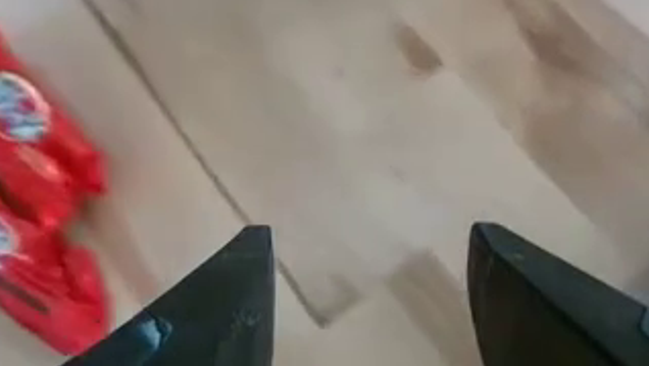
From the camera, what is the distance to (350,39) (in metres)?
0.232

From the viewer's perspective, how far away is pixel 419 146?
222 millimetres

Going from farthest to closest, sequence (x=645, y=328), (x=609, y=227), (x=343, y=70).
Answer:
(x=343, y=70), (x=609, y=227), (x=645, y=328)

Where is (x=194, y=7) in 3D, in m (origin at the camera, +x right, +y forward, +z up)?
(-0.048, 0.241, 0.065)

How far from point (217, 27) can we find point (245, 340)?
17.9 centimetres

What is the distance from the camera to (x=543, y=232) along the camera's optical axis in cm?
21.1

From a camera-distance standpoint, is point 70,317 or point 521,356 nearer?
point 521,356

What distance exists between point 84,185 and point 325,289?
8.6cm

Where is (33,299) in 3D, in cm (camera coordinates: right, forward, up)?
(-9.1, 21.0, -3.6)

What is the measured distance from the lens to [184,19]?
0.241 metres

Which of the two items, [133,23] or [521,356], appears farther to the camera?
[133,23]

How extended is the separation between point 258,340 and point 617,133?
0.169 metres

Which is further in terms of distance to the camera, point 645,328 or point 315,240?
point 315,240

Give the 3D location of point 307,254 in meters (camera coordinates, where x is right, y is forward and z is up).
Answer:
(-0.006, 0.218, -0.023)

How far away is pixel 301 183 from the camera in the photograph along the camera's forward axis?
8.79 inches

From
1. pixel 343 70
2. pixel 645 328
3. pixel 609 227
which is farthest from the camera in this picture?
pixel 343 70

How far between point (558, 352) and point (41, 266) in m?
0.174

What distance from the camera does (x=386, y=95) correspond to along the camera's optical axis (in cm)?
22.6

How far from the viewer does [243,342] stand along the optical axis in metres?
0.077

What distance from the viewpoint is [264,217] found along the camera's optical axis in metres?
0.222

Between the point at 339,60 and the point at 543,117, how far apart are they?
0.071 metres

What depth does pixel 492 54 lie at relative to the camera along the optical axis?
0.225m

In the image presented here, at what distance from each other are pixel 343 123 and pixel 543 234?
0.243 ft
